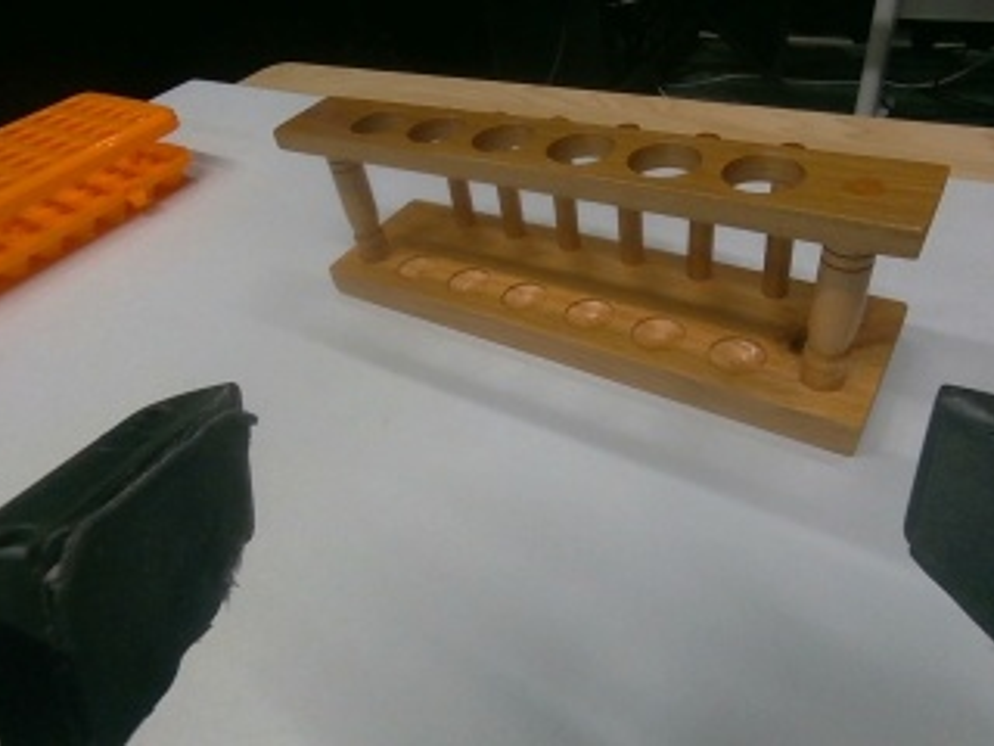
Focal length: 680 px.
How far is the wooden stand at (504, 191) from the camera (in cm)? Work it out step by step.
True size ≈ 25.0 cm
Endpoints: (285, 125), (903, 313)
Size in the image = √((903 − 285)² + (313 − 125)²) = 646 px
Depth = focal length × true size / size in the image = 680 × 25.0 / 646 = 26.3 cm
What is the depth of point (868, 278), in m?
0.19
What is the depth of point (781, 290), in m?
0.26
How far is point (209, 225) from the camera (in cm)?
41.3
